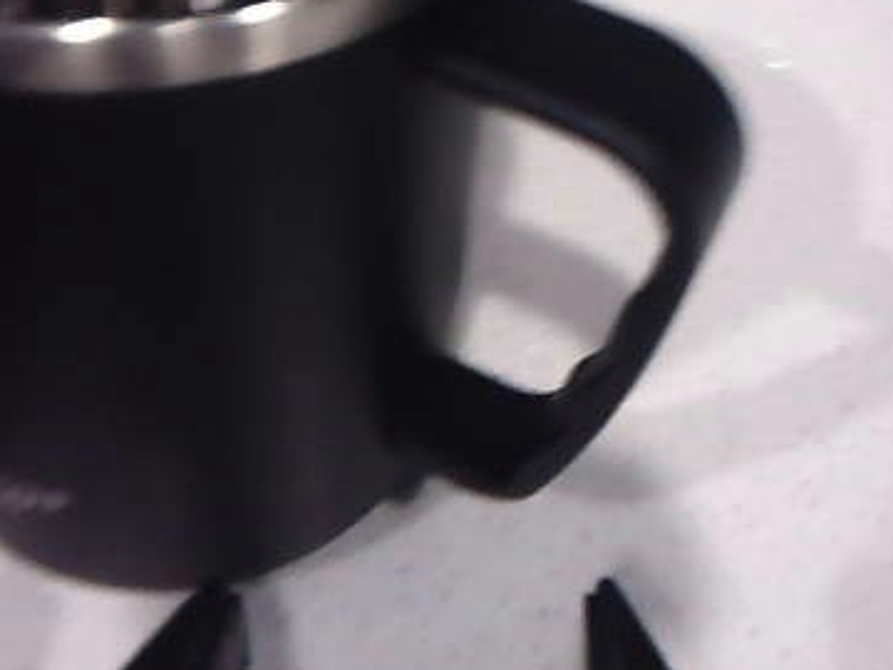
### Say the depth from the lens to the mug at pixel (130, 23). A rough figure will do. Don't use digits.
four inches

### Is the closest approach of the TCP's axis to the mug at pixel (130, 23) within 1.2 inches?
no

